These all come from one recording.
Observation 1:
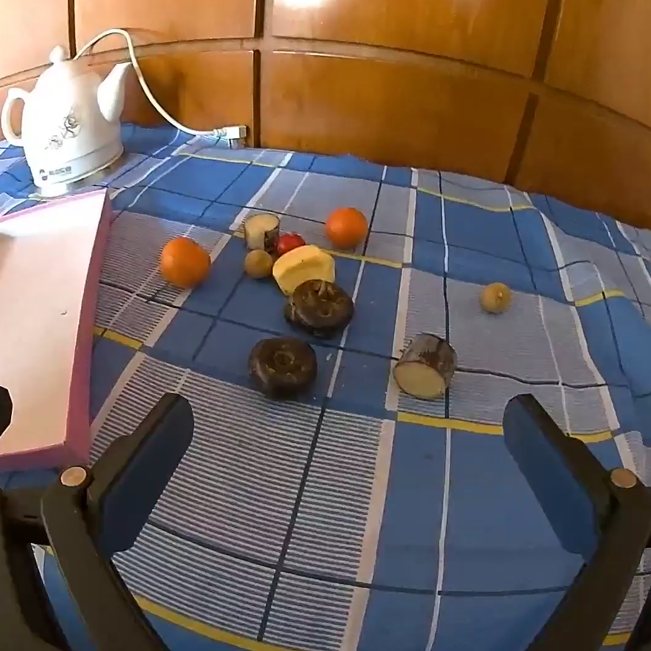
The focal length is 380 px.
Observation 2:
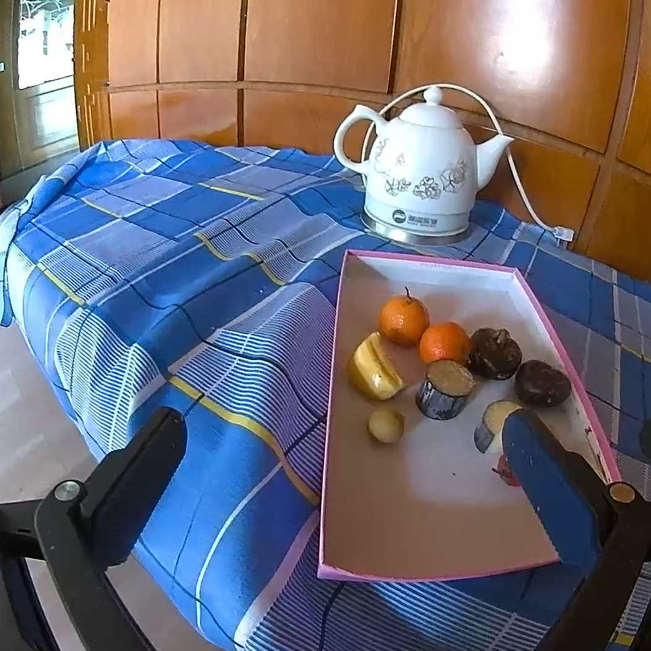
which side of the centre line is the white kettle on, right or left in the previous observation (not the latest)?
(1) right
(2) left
(2) left
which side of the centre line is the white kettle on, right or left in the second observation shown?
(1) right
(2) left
(1) right
